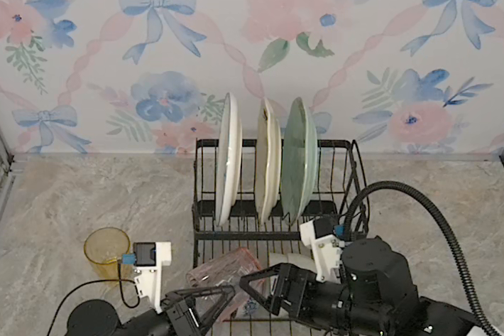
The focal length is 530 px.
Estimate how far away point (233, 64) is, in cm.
108.2
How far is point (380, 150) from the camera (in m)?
1.26
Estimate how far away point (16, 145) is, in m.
1.24
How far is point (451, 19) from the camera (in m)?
1.01
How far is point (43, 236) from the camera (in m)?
1.09
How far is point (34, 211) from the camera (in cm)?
112.9
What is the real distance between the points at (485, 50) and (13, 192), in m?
1.04
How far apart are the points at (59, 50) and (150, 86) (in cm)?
19.4
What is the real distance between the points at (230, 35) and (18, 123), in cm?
52.0
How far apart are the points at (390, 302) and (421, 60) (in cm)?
66.9
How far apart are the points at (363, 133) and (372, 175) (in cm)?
10.5
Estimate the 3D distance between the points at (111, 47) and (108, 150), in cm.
27.8
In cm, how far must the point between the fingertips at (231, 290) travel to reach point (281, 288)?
8.9
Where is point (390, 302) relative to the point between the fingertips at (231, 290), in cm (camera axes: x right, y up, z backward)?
17.5, 0.7, 13.9
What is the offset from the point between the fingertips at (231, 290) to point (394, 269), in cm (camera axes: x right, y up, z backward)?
17.5, 4.4, 15.1
